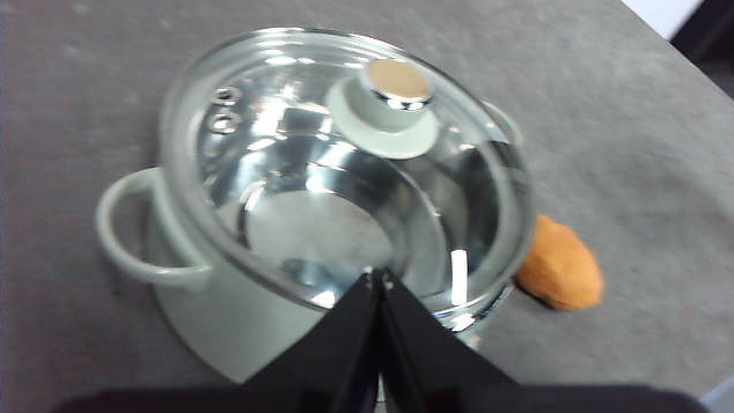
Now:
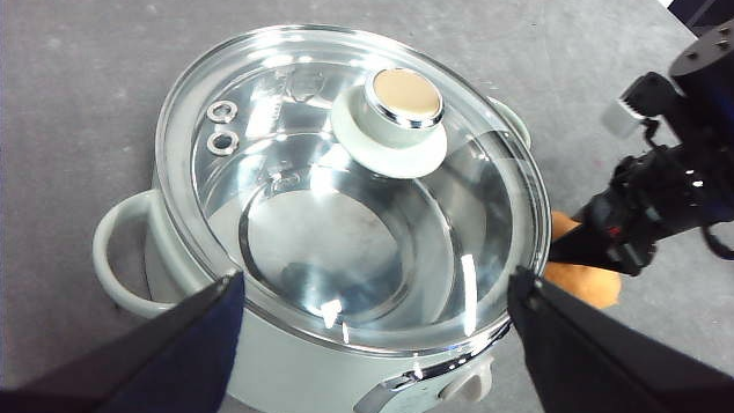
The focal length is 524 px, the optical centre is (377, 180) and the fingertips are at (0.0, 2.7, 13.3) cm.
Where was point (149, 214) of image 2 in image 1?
[152, 189]
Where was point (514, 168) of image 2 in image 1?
[500, 158]
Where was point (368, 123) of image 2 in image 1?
[362, 108]
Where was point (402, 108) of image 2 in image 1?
[394, 92]
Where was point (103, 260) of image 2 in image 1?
[107, 229]
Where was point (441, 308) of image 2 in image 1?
[430, 289]
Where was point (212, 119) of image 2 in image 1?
[217, 107]
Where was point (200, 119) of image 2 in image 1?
[206, 105]
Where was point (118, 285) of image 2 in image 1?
[121, 250]
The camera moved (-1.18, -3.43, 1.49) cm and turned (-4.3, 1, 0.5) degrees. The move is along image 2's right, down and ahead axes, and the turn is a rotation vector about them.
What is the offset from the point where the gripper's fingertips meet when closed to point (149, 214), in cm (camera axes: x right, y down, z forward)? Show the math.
Same point in image 1: (152, 189)
Lens distortion: small
Without the rotation = (152, 189) rotated by (4.3, -1, -0.5) degrees = (141, 152)
Disparity in y = 152 - 214 = -62 px
Pixels from centre = 152 - 180 = -28 px
Depth = (focal length * move down - pixels from centre * move ahead) / disparity = (524 * (-3.43) - (-28) * 1.49) / (-62) = (-1797.32 - (-41.72)) / (-62) = -1755.6 / (-62) = 28.3 cm
Right of the camera = (x - centre x) * depth / focal length = (149 - 377) * 28.3 / 524 = -12.3 cm
Down from the camera = (y - centre y) * depth / focal length = (214 - 180) * 28.3 / 524 = 1.8 cm
From the fingertips = (right, down, depth) - fingertips = (-12.3, 1.8, 28.3) - (0.0, 2.7, 13.3) = (-12.3, -0.9, 15.0) cm
Is that point where the fingertips would close? no
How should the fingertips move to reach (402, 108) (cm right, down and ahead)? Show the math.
Same point in image 1: (394, 92)
Lens distortion: small
Without the rotation = (394, 92) rotated by (4.3, -1, -0.5) degrees = (384, 51)
Disparity in y = 51 - 108 = -57 px
Pixels from centre = 51 - 180 = -129 px
Depth = (focal length * move down - pixels from centre * move ahead) / disparity = (524 * (-3.43) - (-129) * 1.49) / (-57) = (-1797.32 - (-192.21)) / (-57) = -1605.11 / (-57) = 28.2 cm
Right of the camera = (x - centre x) * depth / focal length = (402 - 377) * 28.2 / 524 = 1.3 cm
Down from the camera = (y - centre y) * depth / focal length = (108 - 180) * 28.2 / 524 = -3.9 cm
From the fingertips = (right, down, depth) - fingertips = (1.3, -3.9, 28.2) - (0.0, 2.7, 13.3) = (1.3, -6.6, 14.9) cm
Is that point where the fingertips would close? no
